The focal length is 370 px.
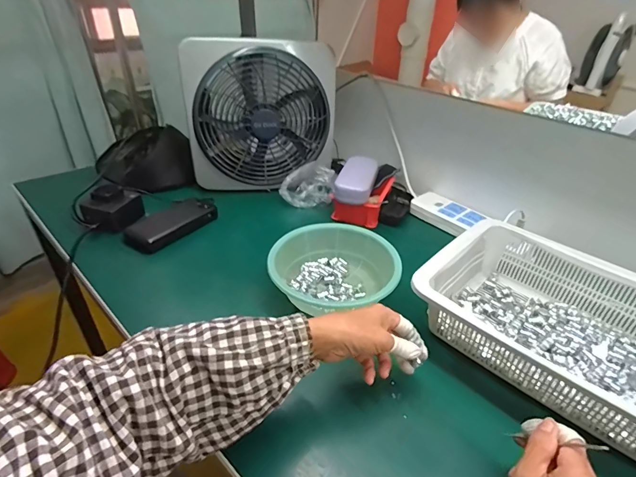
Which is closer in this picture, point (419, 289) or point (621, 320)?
point (419, 289)

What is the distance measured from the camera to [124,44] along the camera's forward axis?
1.624 m

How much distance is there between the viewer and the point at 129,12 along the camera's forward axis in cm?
158.6

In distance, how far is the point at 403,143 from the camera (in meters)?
0.860

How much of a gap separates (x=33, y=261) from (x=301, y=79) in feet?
5.268

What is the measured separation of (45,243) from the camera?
883 mm

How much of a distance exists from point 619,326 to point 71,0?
1914 mm

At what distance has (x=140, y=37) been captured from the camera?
1637 mm

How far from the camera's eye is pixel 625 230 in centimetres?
71.4

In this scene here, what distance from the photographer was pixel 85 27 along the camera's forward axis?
1551 millimetres

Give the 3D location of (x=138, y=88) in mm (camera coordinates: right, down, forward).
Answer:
(-812, -678, 1726)

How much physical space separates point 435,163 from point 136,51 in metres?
1.475

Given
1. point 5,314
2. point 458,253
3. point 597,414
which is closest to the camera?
point 597,414

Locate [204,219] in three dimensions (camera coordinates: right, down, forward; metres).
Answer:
(-0.216, -0.037, 0.723)

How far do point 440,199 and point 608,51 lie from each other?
1905 millimetres

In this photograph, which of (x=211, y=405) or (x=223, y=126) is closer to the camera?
(x=211, y=405)

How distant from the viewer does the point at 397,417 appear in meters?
0.444

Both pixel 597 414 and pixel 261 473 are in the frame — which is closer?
pixel 597 414

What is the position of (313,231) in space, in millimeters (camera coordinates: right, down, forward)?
(-7, -12, 625)

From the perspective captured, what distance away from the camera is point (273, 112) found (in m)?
0.757

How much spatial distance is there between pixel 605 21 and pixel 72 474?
255.7cm

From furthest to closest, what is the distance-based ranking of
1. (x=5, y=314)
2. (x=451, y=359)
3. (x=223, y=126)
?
(x=5, y=314), (x=223, y=126), (x=451, y=359)
